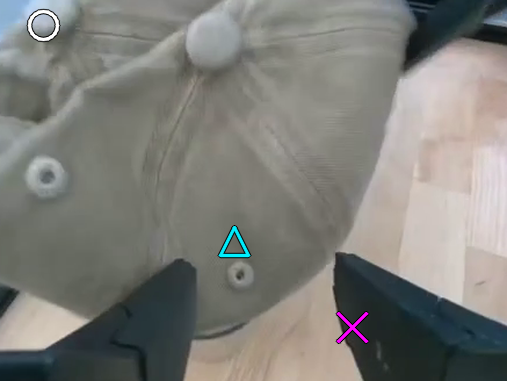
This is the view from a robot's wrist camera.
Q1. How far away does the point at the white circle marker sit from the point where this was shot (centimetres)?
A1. 11.1 cm

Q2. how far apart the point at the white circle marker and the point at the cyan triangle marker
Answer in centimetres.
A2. 8.9 cm

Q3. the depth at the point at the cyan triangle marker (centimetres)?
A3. 11.3 cm

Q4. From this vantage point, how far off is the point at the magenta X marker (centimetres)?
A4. 9.4 cm

